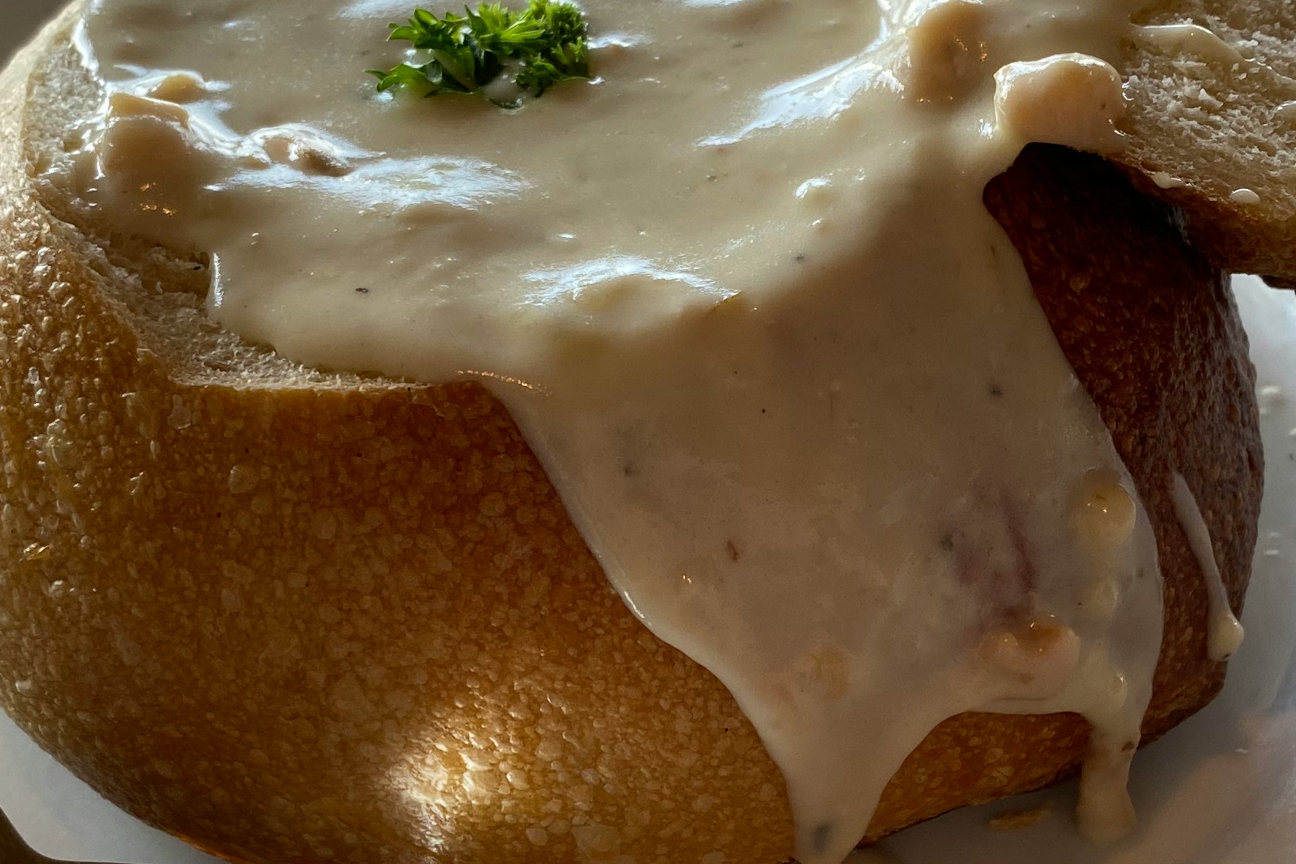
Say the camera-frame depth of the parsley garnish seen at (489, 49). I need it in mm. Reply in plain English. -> Close to 322 mm.
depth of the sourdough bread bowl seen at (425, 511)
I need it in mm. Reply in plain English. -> The camera is 292 mm from the sourdough bread bowl seen at (425, 511).
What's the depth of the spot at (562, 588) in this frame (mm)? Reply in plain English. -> It's roughly 293 mm from the lens.
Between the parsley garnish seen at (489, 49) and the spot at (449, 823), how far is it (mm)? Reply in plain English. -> My estimate is 90 mm.
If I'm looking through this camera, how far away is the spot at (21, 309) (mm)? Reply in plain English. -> Its depth is about 314 mm.
